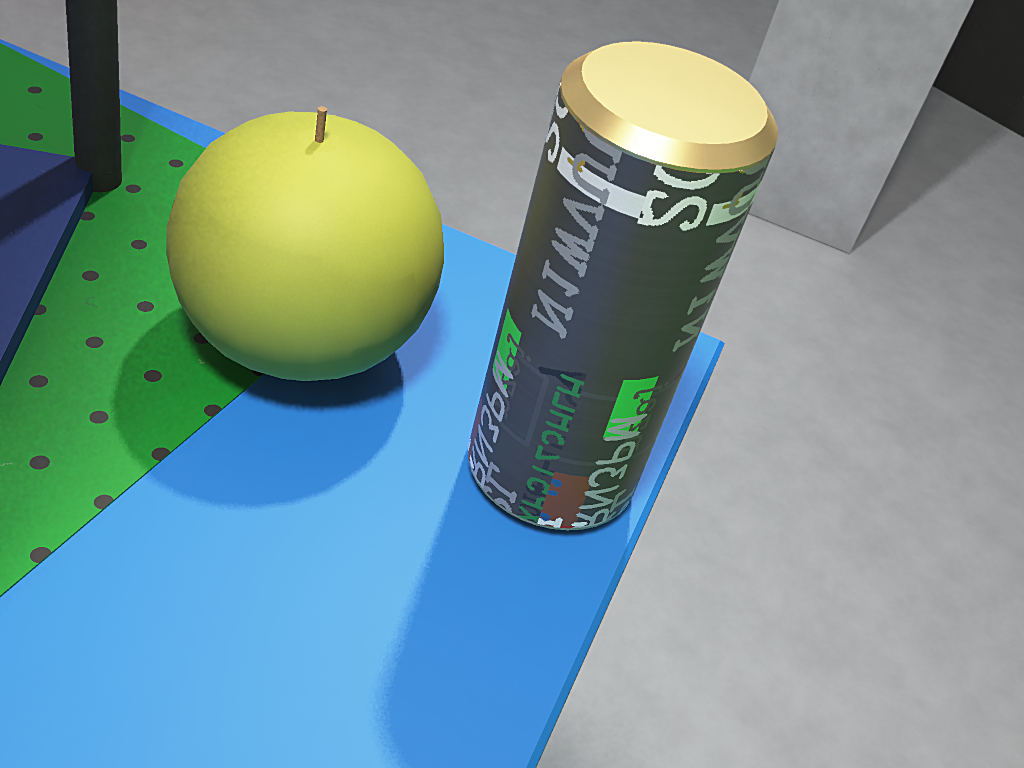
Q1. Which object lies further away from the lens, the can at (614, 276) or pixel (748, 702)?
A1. It's pixel (748, 702).

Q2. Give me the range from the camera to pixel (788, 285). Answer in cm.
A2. Roughly 204.3 cm from the viewpoint.

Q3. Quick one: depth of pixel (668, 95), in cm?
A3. Approximately 27.5 cm.

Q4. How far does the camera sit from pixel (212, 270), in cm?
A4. The depth is 32.7 cm.

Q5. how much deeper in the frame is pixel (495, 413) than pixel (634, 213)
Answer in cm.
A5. 6.2 cm, approximately.

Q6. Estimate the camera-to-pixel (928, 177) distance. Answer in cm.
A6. Pixel (928, 177) sits about 242.3 cm away.

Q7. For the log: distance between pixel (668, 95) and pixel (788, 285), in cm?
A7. I'd say 182.4 cm.

